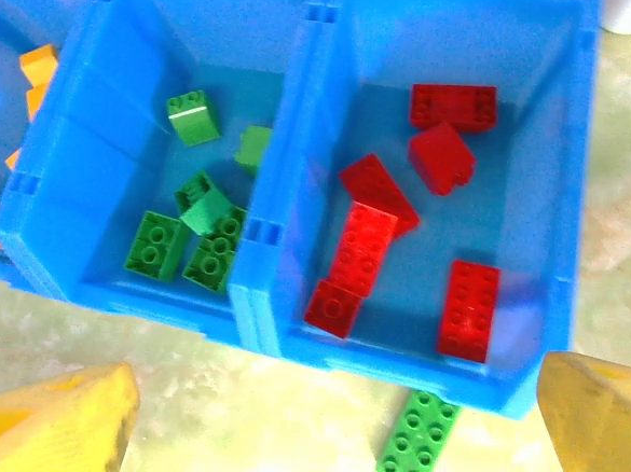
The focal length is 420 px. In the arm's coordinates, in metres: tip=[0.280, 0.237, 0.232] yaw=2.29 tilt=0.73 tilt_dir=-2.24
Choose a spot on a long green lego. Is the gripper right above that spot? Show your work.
Long green lego: pixel (415, 444)
Where the gripper would land: (381, 350)
Error right in the image ≈ 0.017 m
Error up in the image ≈ -0.059 m
Image right, in the arm's axes = (cos(yaw), sin(yaw)) = (cos(2.29), sin(2.29)) = (-0.659, 0.752)
Image up, in the arm's axes = (-sin(yaw), cos(yaw)) = (-0.752, -0.659)
Move = error right · image right + error up · image up = 0.017 · (-0.659, 0.752) + (-0.059) · (-0.752, -0.659) = (0.033, 0.052) m
New position = tip + move = (0.280, 0.237) + (0.033, 0.052) = (0.313, 0.289) m
Distance to move = √(0.033² + 0.052²) = 0.062 m
Lined up (within 0.02 m)? 0.062 ≥ 0.02, so no
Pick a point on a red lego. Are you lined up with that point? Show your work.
Red lego: pixel (472, 286)
Where the gripper would land: (381, 350)
Error right in the image ≈ 0.063 m
Error up in the image ≈ 0.040 m
Image right, in the arm's axes = (cos(yaw), sin(yaw)) = (cos(2.29), sin(2.29)) = (-0.659, 0.752)
Image up, in the arm's axes = (-sin(yaw), cos(yaw)) = (-0.752, -0.659)
Move = error right · image right + error up · image up = 0.063 · (-0.659, 0.752) + 0.040 · (-0.752, -0.659) = (-0.072, 0.021) m
New position = tip + move = (0.280, 0.237) + (-0.072, 0.021) = (0.208, 0.258) m
Distance to move = √((-0.072)² + 0.021²) = 0.075 m
Lined up (within 0.02 m)? 0.075 ≥ 0.02, so no
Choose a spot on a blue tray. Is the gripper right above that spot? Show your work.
Blue tray: pixel (310, 51)
Where the gripper would land: (381, 350)
Error right in the image ≈ -0.028 m
Error up in the image ≈ 0.168 m
Image right, in the arm's axes = (cos(yaw), sin(yaw)) = (cos(2.29), sin(2.29)) = (-0.659, 0.752)
Image up, in the arm's axes = (-sin(yaw), cos(yaw)) = (-0.752, -0.659)
Move = error right · image right + error up · image up = -0.028 · (-0.659, 0.752) + 0.168 · (-0.752, -0.659) = (-0.108, -0.132) m
New position = tip + move = (0.280, 0.237) + (-0.108, -0.132) = (0.172, 0.105) m
Distance to move = √((-0.108)² + (-0.132)²) = 0.171 m
Lined up (within 0.02 m)? 0.171 ≥ 0.02, so no
